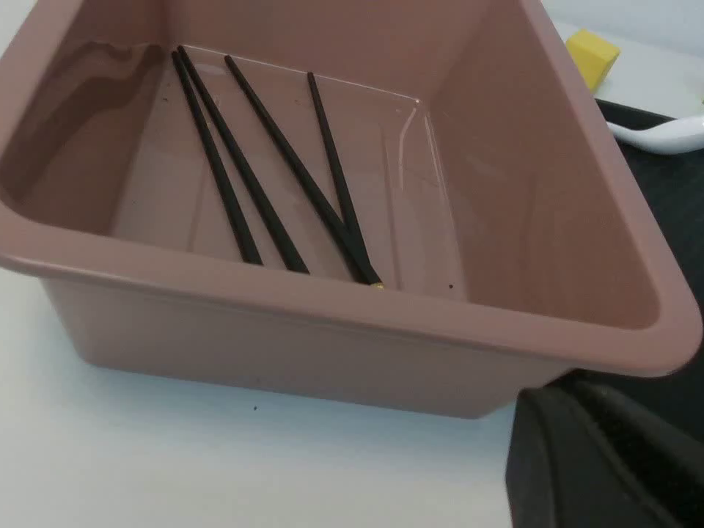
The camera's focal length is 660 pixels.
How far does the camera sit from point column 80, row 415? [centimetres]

It's 22.5 centimetres away.

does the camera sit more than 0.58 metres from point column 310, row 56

no

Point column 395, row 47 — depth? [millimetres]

Depth: 415 millimetres.

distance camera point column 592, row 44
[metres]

Somewhere near 0.498 metres.

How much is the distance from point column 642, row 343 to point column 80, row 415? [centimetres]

I get 18.3 centimetres.

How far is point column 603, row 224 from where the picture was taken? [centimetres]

Maybe 24.6 centimetres.

